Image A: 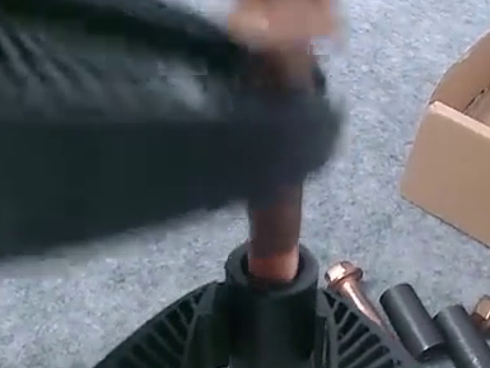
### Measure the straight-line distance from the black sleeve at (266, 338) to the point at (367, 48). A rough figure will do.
roughly 35 cm

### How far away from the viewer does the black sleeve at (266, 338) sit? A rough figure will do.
roughly 12 cm

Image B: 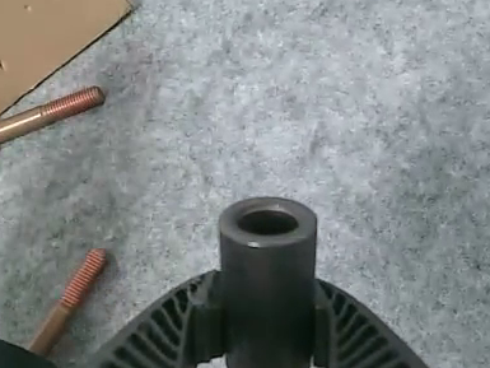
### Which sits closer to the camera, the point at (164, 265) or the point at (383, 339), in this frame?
the point at (383, 339)

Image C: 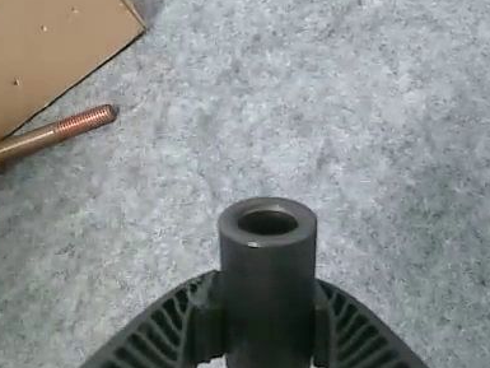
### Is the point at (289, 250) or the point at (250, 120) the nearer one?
the point at (289, 250)

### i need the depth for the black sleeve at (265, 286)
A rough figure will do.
roughly 11 cm

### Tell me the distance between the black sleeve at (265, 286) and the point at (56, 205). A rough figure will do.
roughly 20 cm

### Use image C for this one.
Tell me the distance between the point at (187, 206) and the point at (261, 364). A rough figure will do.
roughly 15 cm

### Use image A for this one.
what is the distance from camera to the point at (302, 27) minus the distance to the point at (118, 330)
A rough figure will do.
roughly -18 cm

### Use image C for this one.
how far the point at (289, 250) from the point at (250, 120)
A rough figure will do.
roughly 17 cm

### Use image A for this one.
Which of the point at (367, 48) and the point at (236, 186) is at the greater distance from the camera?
the point at (367, 48)

